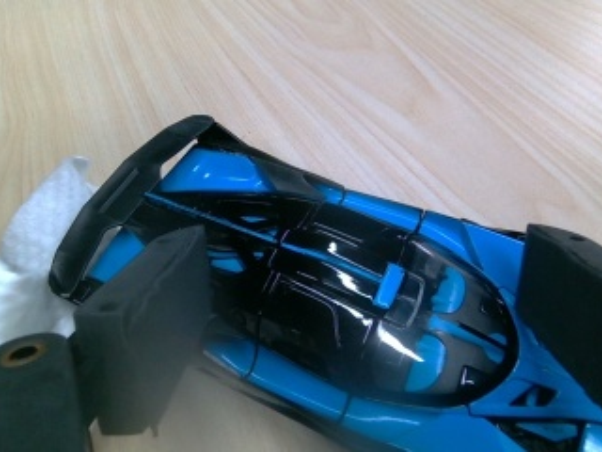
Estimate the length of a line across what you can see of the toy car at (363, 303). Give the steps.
Actual size ≈ 6.3 cm
Opposite edges: (318, 426), (401, 204)
Size in the image = sqrt((401 - 318)^2 + (426 - 204)^2) = 237 px
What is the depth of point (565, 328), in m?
0.07
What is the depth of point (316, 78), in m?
0.20
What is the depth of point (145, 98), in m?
0.20
